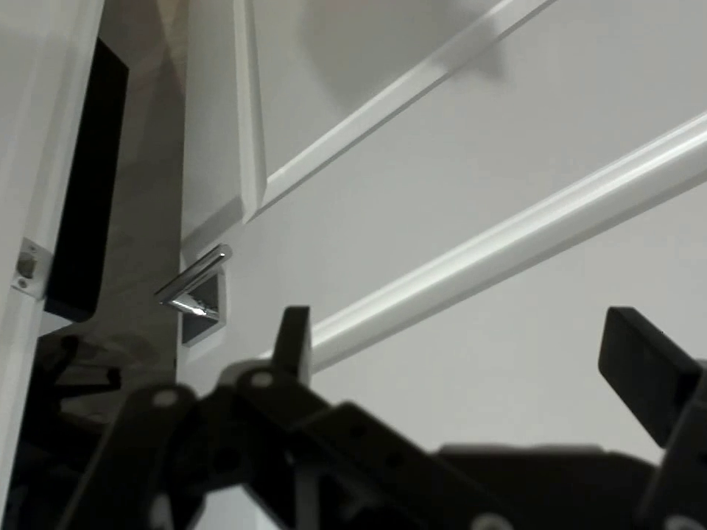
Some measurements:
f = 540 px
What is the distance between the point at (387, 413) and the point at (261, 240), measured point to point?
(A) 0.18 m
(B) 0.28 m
B
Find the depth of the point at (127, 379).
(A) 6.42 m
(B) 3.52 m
B
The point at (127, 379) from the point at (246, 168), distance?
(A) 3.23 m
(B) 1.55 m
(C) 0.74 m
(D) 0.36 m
A
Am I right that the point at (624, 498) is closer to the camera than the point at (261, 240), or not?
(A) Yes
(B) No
A
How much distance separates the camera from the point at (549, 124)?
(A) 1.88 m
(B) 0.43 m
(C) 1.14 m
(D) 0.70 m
B
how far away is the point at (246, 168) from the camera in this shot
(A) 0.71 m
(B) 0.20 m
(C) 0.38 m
A
